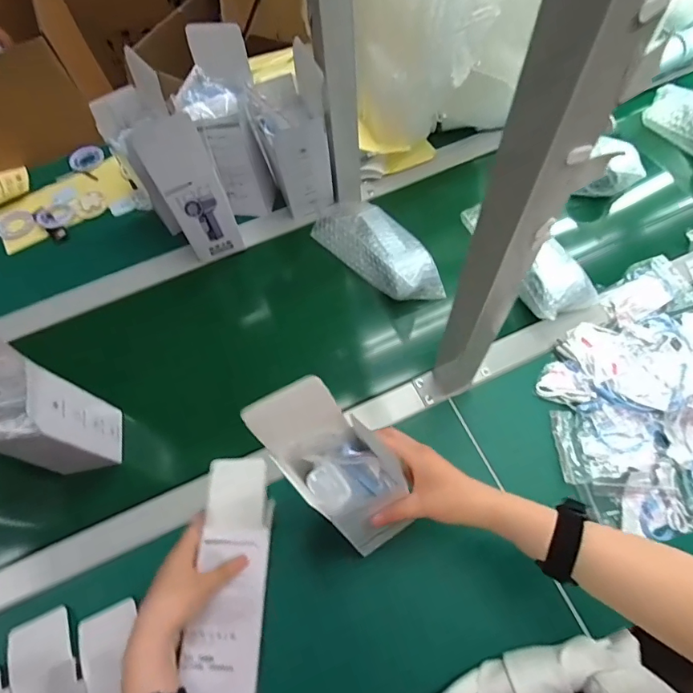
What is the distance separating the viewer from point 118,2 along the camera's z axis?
1581mm

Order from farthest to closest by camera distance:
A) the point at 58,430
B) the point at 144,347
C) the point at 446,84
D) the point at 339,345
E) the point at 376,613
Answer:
the point at 339,345
the point at 144,347
the point at 446,84
the point at 376,613
the point at 58,430

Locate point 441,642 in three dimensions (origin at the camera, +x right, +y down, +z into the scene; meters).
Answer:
(0.108, 0.336, 0.530)

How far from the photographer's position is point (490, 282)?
37.3cm

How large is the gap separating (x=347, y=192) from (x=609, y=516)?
21.73 inches

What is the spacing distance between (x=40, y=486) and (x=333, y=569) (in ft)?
1.847

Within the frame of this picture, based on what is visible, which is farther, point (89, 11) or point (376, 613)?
point (89, 11)

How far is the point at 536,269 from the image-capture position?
2.037ft

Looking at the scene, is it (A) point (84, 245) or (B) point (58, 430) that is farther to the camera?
(A) point (84, 245)

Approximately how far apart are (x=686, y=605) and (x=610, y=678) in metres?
0.104

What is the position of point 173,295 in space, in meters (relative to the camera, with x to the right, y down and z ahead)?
(-0.274, -0.081, 0.739)

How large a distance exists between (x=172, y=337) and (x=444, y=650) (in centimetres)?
57.7

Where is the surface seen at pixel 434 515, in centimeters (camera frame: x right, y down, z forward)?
(7.9, 15.2, 42.0)

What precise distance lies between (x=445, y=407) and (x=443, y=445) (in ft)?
0.159

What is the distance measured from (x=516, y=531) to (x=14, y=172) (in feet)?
3.126

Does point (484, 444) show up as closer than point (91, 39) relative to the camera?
Yes

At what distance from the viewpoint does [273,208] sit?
746 mm

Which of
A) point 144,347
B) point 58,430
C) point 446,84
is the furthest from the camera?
point 144,347

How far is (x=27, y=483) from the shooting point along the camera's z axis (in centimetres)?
78.2

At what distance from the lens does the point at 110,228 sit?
756 mm

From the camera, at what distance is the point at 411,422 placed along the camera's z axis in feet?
2.045

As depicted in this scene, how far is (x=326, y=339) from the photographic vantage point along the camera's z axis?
1083mm

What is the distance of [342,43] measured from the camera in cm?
51.4
